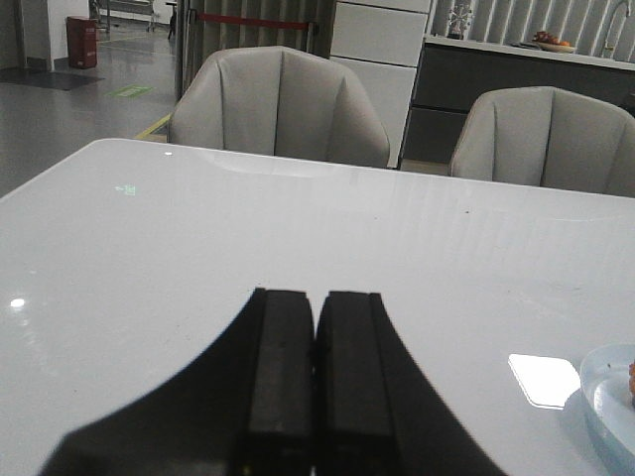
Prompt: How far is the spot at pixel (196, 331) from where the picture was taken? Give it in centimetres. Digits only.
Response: 40

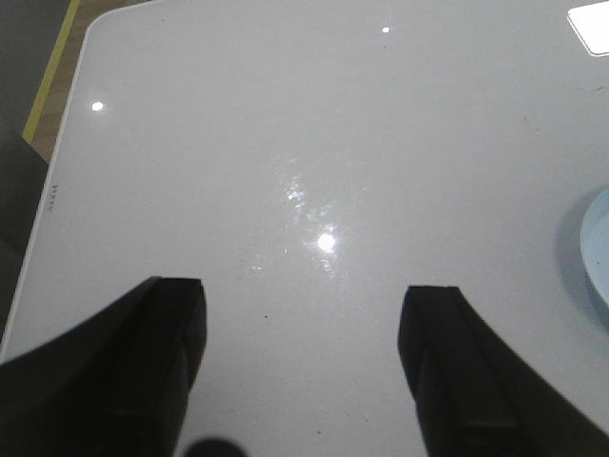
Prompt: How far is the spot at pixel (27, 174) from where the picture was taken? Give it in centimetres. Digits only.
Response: 75

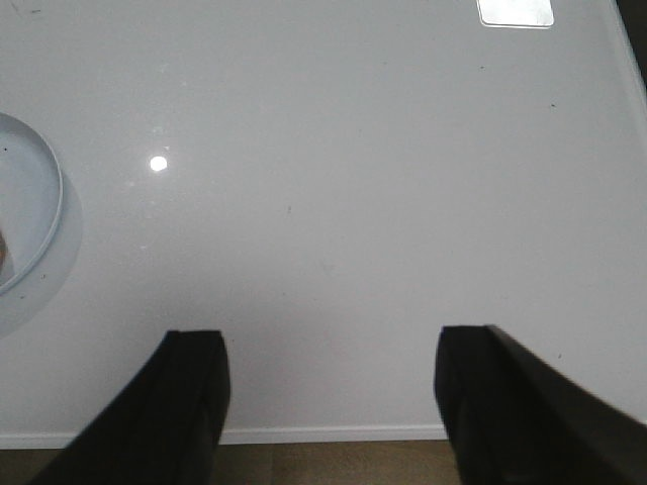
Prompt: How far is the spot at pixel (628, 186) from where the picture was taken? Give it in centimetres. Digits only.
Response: 46

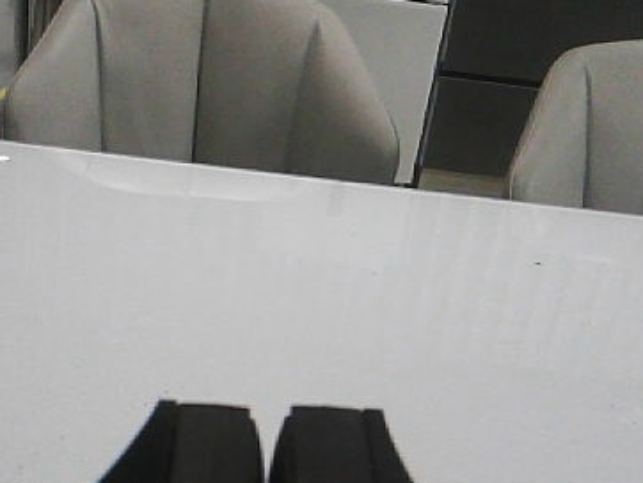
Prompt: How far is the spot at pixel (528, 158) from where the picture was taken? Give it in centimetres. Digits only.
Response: 102

